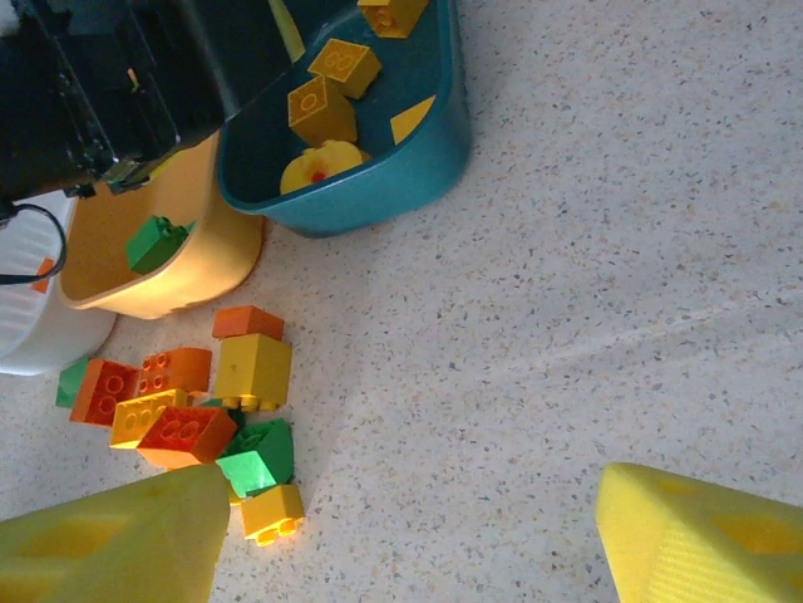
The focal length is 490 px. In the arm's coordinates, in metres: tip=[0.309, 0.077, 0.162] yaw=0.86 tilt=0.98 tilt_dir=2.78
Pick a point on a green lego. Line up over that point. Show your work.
Green lego: at (156, 241)
Going straight down, the gripper lands at: (570, 512)
Gap right in the picture ≈ -0.276 m
Gap up in the picture ≈ 0.201 m
Picture right, in the arm's axes = (cos(yaw), sin(yaw)) = (cos(0.86), sin(0.86)) = (0.652, 0.758)
Picture up, in the arm's axes = (-sin(yaw), cos(yaw)) = (-0.758, 0.652)
Move = gap right · picture right + gap up · picture up = -0.276 · (0.652, 0.758) + 0.201 · (-0.758, 0.652) = (-0.332, -0.078) m
Goal = tip + move = (0.309, 0.077) + (-0.332, -0.078) = (-0.023, -0.001) m
Distance to move = √((-0.332)² + (-0.078)²) = 0.341 m
Already lined up (within 0.02 m)? 0.341 ≥ 0.02, so no
